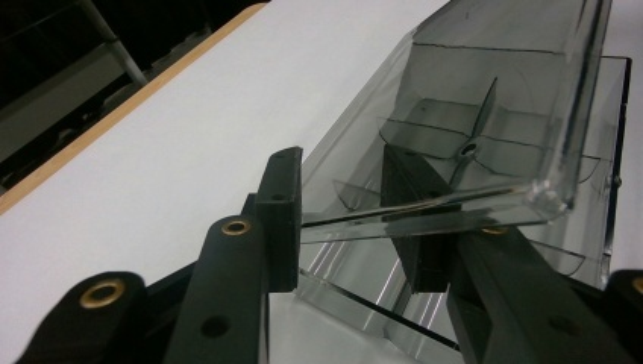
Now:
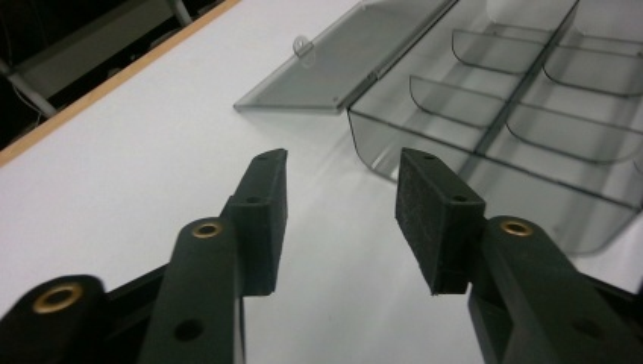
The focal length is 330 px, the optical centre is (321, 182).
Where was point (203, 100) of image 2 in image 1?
[121, 207]
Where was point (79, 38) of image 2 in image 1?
[22, 105]
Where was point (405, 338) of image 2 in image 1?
out of view
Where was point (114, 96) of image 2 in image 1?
[22, 205]
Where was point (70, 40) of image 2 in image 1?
[12, 108]
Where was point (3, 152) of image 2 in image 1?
out of view
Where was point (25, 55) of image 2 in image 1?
out of view
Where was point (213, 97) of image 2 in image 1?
[131, 203]
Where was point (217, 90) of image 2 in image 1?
[137, 192]
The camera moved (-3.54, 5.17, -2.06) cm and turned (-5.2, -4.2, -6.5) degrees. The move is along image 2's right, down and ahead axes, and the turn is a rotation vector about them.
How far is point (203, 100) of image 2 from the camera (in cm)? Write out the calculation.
In image 1: (121, 207)
Lens distortion: small
Corrected for the turn = (121, 207) rotated by (5.2, 4.2, 6.5) degrees = (153, 156)
Parallax in y = 156 − 100 = 56 px
Pixels from centre = 156 − 182 = -26 px
Depth = (focal length × move down − pixels from centre × move ahead) ÷ parallax = (330 × 5.17 − (-26) × (-2.06)) ÷ 56 = (1706.1 − 53.56) ÷ 56 = 1652.54 ÷ 56 = 29.5 cm
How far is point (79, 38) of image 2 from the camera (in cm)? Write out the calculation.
In image 1: (22, 105)
Lens distortion: small
Corrected for the turn = (22, 105) rotated by (5.2, 4.2, 6.5) degrees = (67, 47)
Parallax in x = 67 − 79 = -12 px
Pixels from centre = 67 − 321 = -254 px
Depth = (focal length × move right − pixels from centre × move ahead) ÷ parallax = (330 × (-3.54) − (-254) × (-2.06)) ÷ (-12) = (-1168.2 − 523.24) ÷ (-12) = -1691.44 ÷ (-12) = 141.0 cm
